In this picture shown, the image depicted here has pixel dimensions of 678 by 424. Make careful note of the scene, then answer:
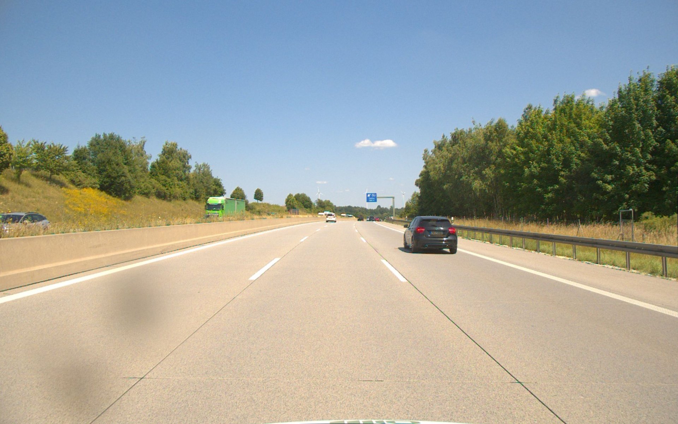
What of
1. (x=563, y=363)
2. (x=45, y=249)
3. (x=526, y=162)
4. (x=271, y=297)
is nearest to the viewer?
(x=563, y=363)

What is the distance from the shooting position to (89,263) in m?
14.2

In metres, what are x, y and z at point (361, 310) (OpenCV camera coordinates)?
(0.27, 1.54, 9.00)

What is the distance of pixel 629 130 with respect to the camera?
40.4 meters

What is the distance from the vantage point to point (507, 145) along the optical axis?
70.8 metres

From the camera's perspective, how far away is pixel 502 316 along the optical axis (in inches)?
342

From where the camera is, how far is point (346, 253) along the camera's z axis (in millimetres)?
21257

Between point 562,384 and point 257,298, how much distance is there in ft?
19.8

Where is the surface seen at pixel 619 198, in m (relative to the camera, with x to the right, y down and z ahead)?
(19.93, -0.68, 41.27)

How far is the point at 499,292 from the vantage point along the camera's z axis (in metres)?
11.4

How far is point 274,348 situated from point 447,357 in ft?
6.30

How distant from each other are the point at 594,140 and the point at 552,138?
22.7 feet

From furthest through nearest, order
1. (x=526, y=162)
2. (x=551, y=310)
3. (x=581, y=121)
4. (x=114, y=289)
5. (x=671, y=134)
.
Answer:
(x=526, y=162)
(x=581, y=121)
(x=671, y=134)
(x=114, y=289)
(x=551, y=310)

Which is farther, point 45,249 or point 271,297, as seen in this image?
point 45,249

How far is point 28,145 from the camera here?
6800cm

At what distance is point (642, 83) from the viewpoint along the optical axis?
1642 inches

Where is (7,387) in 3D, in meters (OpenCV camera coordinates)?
(-2.88, 1.46, 4.87)

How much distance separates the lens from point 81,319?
8016mm

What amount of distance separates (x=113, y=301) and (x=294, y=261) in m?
8.44

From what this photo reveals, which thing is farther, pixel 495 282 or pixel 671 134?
pixel 671 134

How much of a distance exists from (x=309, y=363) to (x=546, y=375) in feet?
7.71

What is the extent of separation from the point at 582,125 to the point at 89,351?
4921 cm
